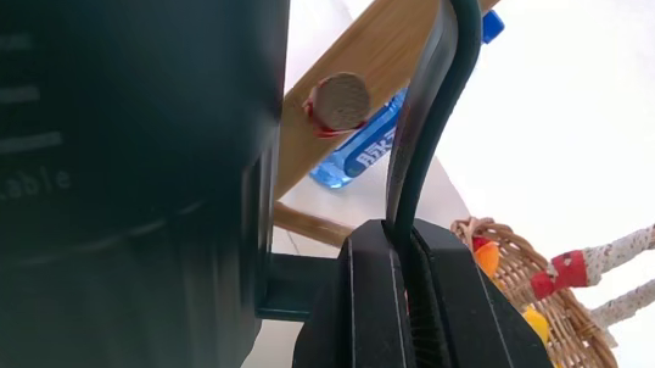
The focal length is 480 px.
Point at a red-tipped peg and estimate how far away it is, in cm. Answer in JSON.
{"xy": [339, 100], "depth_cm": 14.5}
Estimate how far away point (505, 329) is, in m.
0.07
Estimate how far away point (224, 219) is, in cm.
8.2
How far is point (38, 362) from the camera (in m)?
0.08
